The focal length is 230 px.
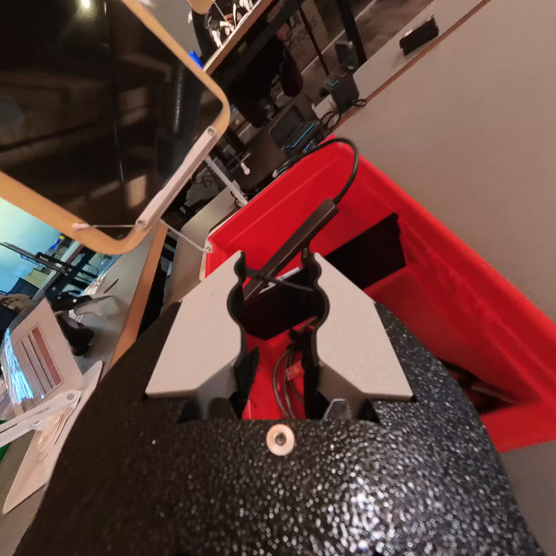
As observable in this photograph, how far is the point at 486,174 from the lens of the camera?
0.800 ft

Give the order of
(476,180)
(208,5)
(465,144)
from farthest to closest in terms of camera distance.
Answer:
1. (208,5)
2. (465,144)
3. (476,180)

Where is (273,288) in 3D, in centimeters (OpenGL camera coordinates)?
(-0.4, -1.0, -22.6)

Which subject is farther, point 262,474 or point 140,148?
point 140,148

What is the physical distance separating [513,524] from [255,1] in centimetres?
225.3

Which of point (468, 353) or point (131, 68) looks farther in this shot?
point (131, 68)

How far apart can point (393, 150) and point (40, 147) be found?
0.503 metres

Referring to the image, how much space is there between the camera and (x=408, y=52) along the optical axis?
1.470 ft

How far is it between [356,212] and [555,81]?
9.34 inches

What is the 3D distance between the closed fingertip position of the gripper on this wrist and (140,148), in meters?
0.357

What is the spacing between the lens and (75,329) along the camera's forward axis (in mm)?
532

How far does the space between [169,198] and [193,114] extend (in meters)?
0.143

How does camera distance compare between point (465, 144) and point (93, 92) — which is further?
point (93, 92)

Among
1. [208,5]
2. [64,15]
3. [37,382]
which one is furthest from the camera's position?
[208,5]

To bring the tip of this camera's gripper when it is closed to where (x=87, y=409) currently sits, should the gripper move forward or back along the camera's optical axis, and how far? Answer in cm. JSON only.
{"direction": "back", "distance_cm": 9.4}

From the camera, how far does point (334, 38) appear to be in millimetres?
3007

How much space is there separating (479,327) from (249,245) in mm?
276

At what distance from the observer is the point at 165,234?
0.717m

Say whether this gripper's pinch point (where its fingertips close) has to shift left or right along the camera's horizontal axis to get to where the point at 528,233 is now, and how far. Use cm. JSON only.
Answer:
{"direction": "right", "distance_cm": 21.2}

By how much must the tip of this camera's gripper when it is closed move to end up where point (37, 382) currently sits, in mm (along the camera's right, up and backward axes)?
(-480, -223, -312)

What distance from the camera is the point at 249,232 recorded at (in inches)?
13.30

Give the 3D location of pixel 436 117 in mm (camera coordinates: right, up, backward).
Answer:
(222, 225, -326)

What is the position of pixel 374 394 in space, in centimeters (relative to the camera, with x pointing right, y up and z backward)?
(2.6, -3.1, -6.2)

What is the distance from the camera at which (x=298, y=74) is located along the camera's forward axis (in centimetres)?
164.2

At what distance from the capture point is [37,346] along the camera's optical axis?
454 mm

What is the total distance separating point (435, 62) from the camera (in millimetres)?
385

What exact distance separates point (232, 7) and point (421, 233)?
2.082 m
